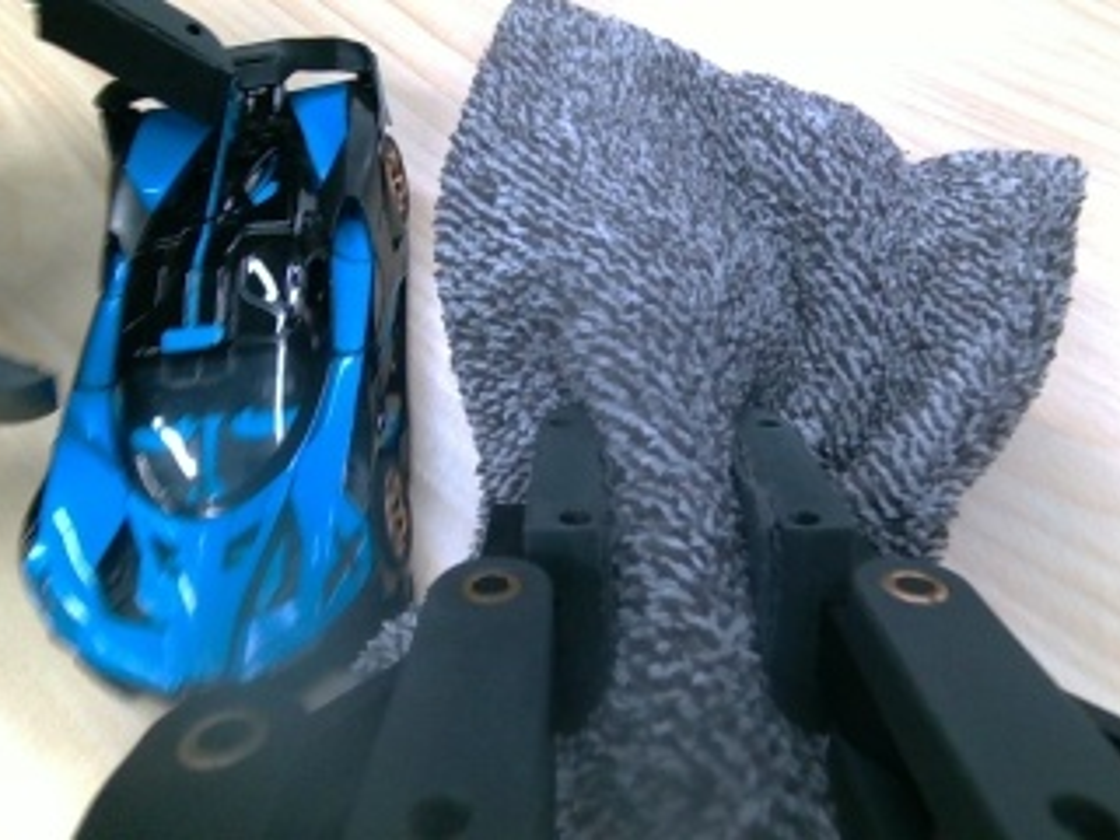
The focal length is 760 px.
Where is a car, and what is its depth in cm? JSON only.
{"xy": [215, 530], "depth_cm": 13.8}
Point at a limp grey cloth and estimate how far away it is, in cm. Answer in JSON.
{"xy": [705, 253], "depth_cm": 9.5}
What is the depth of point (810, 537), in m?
0.066
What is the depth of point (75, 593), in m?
0.136
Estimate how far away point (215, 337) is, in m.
0.143
